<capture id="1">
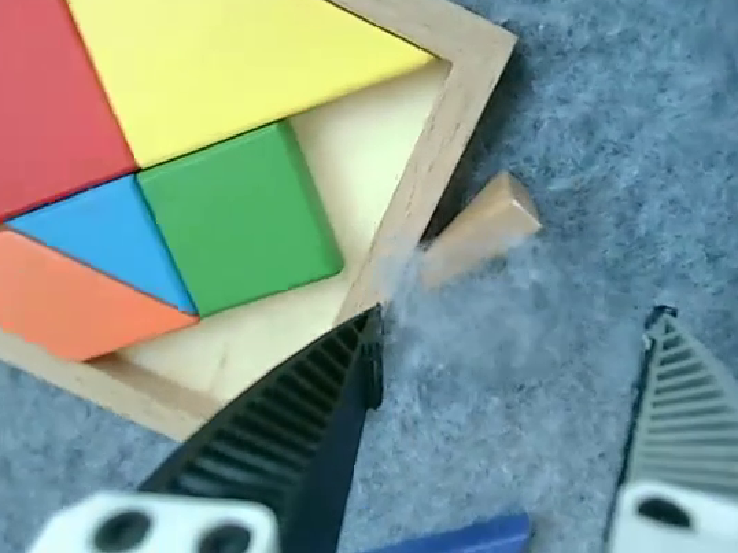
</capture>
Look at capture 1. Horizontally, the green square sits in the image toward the left.
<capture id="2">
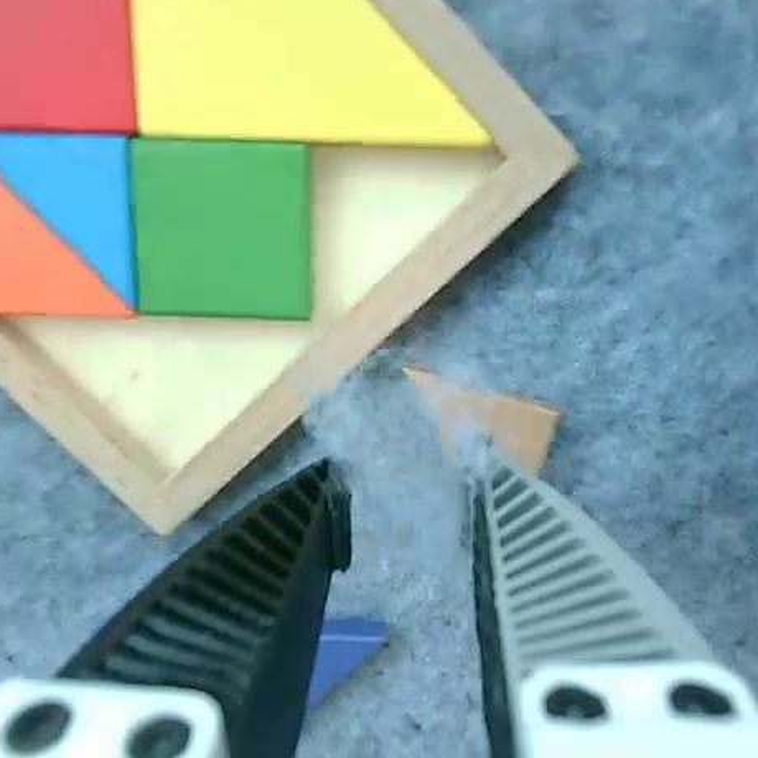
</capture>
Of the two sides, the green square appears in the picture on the left.
